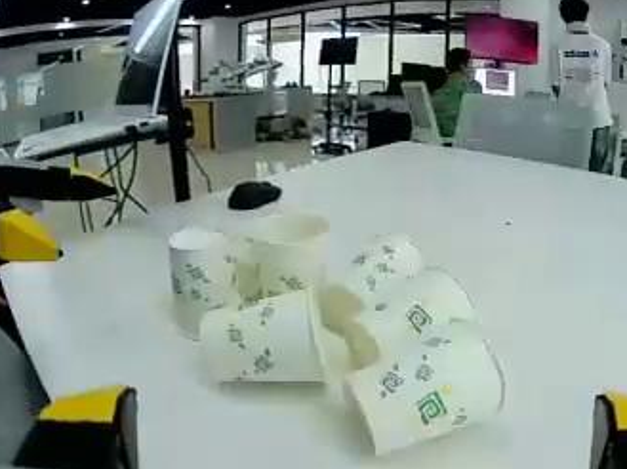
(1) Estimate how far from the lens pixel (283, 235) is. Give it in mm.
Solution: 375 millimetres.
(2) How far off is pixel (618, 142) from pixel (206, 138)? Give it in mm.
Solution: About 4478 millimetres.
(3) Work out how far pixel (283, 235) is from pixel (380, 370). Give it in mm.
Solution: About 183 millimetres apart.
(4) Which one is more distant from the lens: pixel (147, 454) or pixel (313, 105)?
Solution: Looks like pixel (313, 105).
